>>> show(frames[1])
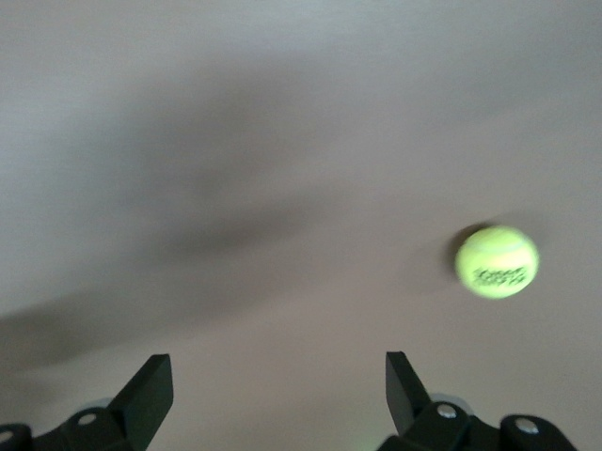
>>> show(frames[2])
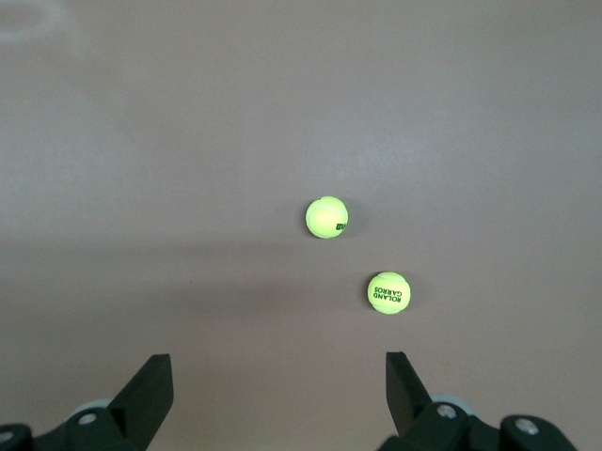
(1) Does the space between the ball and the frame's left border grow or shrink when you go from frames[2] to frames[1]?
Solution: Grow
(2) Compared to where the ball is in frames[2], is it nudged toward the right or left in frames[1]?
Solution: Right
